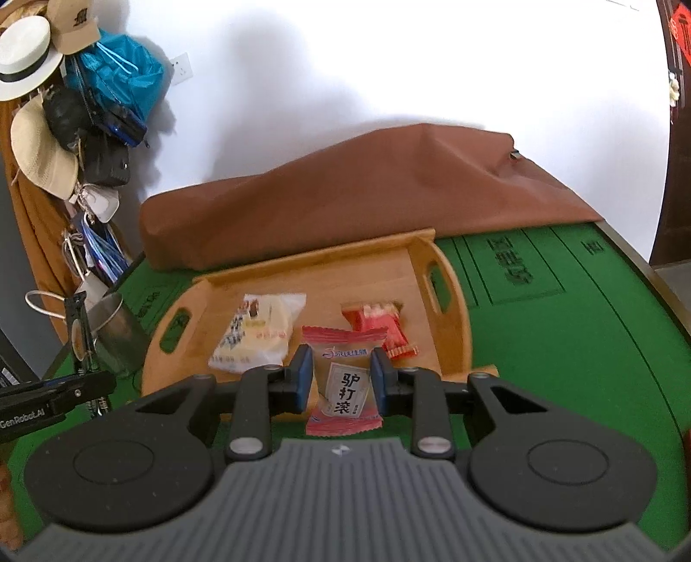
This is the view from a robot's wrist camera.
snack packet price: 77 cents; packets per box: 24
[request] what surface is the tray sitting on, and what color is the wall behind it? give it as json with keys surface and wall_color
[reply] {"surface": "green table top with dark printed lines", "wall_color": "white"}
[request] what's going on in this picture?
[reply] a black gripper holds a small pink-edged snack packet in front of a wooden tray with two other packets on it, with hats and bags hanging on the left.
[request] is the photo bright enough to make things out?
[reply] yes, it's well lit, with soft shadows on the white wall.
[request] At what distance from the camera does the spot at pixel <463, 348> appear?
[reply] 25.4 centimetres
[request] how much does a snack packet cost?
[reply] 77 cents
